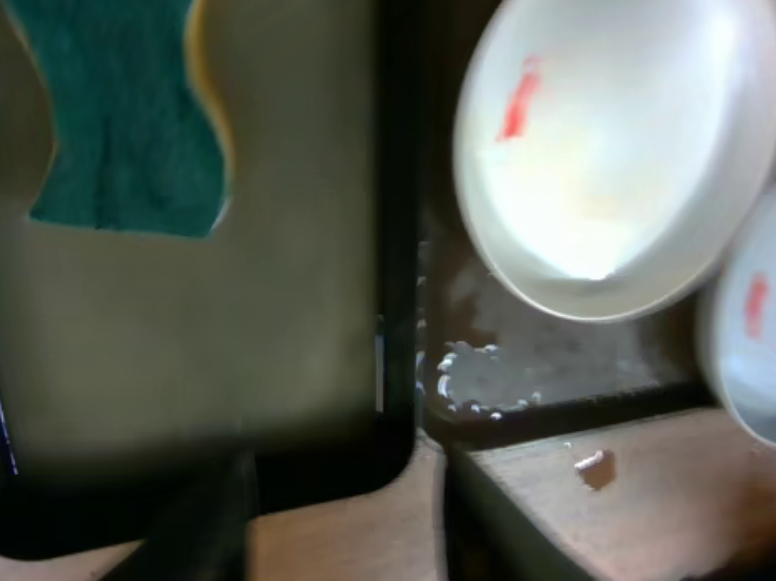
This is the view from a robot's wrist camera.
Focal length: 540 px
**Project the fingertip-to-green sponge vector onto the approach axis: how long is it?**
~13.2 cm

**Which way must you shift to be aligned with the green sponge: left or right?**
left

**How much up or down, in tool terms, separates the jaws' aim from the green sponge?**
up: 6.8 cm

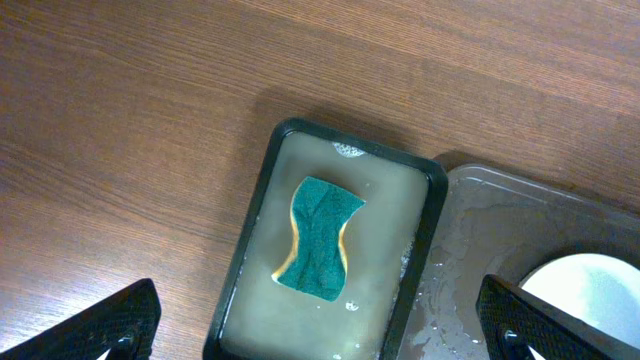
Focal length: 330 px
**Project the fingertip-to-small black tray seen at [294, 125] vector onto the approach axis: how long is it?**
~28.0 cm

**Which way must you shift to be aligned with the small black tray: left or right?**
left

